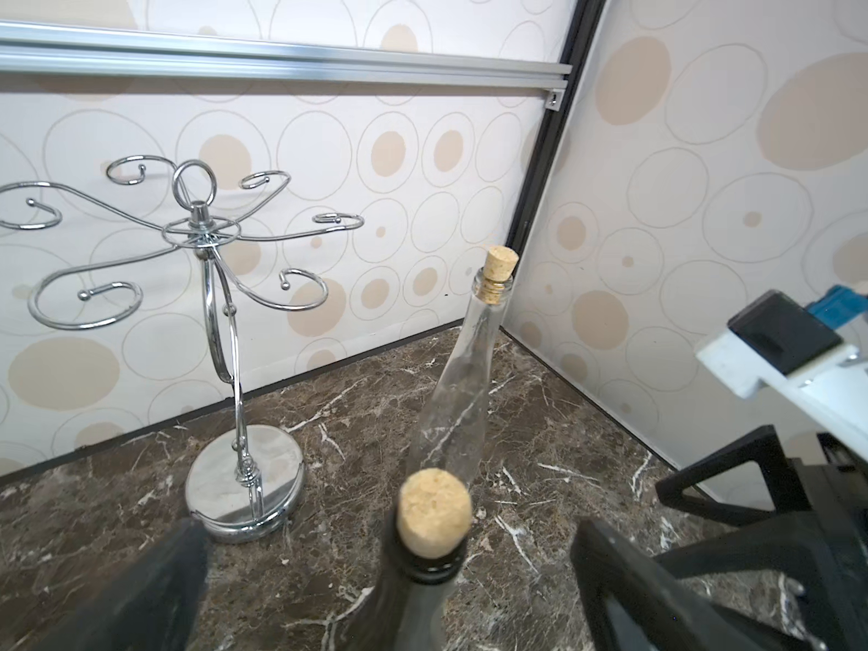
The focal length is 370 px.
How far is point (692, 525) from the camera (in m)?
0.487
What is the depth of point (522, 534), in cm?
45.9
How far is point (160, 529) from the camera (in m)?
0.424
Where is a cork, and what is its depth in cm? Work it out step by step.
Location: (434, 514)
Edges: (396, 513), (471, 513)
Apparent size = 471 - 396 = 75 px
Actual size: about 2.3 cm
Depth = focal length * actual size / apparent size = 370 * 2.3 / 75 = 11.3 cm
